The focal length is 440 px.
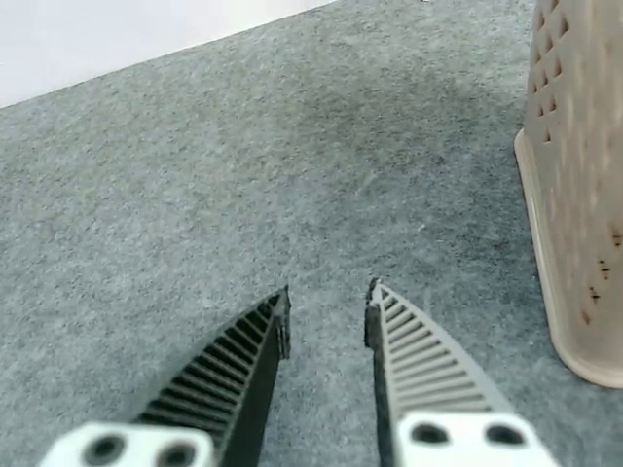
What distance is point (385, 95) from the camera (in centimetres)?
29.6

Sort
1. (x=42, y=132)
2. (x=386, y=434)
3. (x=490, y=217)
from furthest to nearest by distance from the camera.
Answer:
(x=42, y=132) → (x=490, y=217) → (x=386, y=434)

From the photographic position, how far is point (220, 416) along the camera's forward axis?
3.37 inches

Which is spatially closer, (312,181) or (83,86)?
(312,181)

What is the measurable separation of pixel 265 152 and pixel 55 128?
22.9 centimetres

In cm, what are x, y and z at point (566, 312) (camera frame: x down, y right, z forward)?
(3.1, 9.8, 17.0)

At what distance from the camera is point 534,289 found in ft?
0.621

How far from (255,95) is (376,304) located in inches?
10.18

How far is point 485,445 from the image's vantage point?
0.242 feet

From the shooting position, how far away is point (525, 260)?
7.80 inches

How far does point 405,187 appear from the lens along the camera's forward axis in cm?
24.3

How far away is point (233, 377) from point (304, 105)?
0.250 m

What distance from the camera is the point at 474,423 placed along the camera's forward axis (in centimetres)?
7.8

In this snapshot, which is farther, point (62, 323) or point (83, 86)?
point (83, 86)

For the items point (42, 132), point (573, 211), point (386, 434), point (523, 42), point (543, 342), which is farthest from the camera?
point (42, 132)

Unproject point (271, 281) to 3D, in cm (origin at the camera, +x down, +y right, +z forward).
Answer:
(2.6, -2.1, 23.1)

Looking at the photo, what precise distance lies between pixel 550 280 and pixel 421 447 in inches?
5.31

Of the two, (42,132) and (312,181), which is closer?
(312,181)

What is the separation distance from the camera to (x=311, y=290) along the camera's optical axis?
0.221 metres

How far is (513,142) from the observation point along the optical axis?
0.790 ft

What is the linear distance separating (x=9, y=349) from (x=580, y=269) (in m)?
0.291

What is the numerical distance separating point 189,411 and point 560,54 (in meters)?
0.164

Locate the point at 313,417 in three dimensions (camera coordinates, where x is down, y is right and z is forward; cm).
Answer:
(7.7, 0.1, 18.3)
